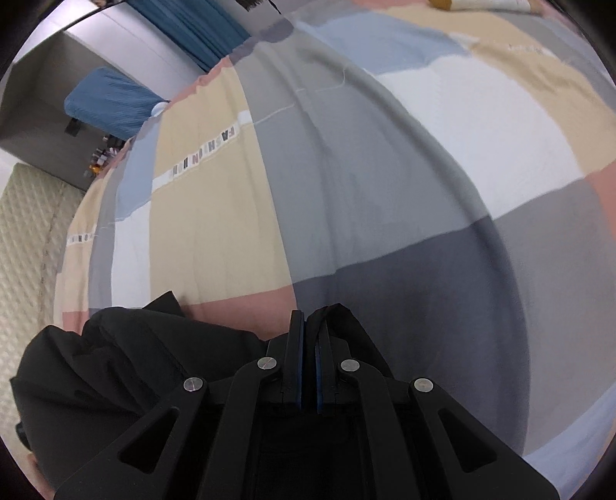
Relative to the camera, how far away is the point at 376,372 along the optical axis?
2.77 inches

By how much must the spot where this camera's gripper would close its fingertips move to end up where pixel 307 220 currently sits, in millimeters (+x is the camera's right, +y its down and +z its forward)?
(0, -63, 47)

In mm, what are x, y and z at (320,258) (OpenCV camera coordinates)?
(11, 2, 164)

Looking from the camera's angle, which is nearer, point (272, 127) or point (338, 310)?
point (338, 310)

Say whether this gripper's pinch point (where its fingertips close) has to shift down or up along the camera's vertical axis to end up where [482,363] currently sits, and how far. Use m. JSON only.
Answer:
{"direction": "down", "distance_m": 0.025}

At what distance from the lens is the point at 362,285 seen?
0.145 m

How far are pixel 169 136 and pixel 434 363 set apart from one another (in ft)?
1.635

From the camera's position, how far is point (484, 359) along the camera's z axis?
9.7 cm

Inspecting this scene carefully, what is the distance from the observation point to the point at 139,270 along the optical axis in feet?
0.995

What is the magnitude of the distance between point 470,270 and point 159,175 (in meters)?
0.433

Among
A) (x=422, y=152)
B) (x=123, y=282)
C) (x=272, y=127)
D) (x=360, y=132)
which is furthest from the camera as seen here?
(x=123, y=282)

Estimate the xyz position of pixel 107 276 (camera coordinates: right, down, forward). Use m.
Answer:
(-0.396, 0.041, 0.349)

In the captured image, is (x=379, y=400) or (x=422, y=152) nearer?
(x=379, y=400)

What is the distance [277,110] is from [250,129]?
37 mm

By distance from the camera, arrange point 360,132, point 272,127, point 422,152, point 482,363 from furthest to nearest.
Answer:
point 272,127
point 360,132
point 422,152
point 482,363

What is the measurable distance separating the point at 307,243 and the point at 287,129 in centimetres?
12.3

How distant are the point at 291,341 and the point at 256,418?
0.128 ft

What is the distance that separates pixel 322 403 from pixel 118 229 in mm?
496

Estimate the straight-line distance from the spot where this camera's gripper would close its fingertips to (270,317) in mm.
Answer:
61

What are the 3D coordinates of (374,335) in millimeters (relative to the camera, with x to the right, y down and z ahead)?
(42, 48, 134)

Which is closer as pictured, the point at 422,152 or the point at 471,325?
the point at 471,325

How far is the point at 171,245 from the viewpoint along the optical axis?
274 millimetres

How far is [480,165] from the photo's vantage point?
0.122m

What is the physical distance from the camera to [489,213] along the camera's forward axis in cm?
11.1

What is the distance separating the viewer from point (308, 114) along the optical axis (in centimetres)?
19.7

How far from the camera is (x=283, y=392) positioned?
0.065 m

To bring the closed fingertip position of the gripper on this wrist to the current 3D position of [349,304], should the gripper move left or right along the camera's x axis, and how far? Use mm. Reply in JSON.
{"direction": "right", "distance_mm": 26}
